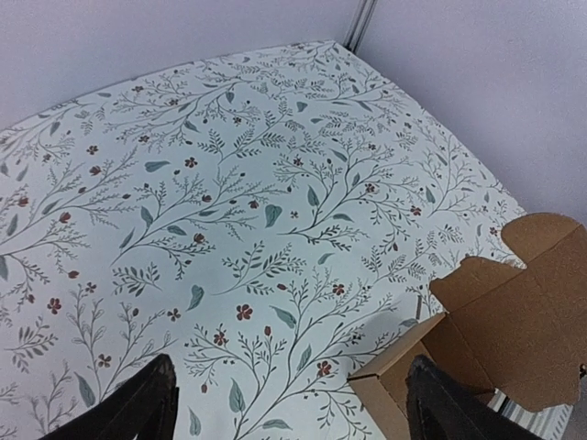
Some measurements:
How far from the camera would you say pixel (410, 75) is? Tell me briefly. -> Close to 656 mm.
What distance separates pixel (60, 294) from the camera? Tell me briefly. -> Looks like 251 mm.
Which is more close to camera, pixel (338, 113) or pixel (315, 32)? Tell me briefly. -> Pixel (338, 113).
Length of the straight line joining pixel (315, 32) and pixel (60, 294)? Tell me briefly. -> About 704 mm apart.
